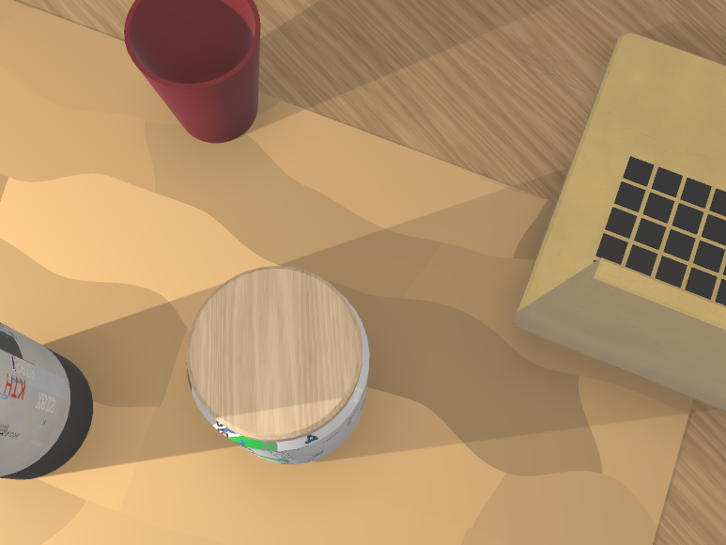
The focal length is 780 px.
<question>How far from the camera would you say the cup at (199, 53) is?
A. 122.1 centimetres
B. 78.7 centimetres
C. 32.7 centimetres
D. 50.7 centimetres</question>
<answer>D.</answer>
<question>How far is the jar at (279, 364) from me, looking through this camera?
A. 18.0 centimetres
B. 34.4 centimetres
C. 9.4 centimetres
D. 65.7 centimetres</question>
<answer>B.</answer>
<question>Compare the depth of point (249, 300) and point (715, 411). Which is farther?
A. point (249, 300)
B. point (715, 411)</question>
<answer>B.</answer>
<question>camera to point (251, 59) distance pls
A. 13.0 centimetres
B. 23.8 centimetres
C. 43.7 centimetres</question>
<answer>C.</answer>
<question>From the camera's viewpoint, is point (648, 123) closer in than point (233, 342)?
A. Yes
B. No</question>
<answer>B.</answer>
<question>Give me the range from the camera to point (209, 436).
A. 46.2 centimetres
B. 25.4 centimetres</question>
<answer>A.</answer>
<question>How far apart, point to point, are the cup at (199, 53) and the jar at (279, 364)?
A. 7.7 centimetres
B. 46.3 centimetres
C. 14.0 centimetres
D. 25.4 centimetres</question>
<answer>D.</answer>
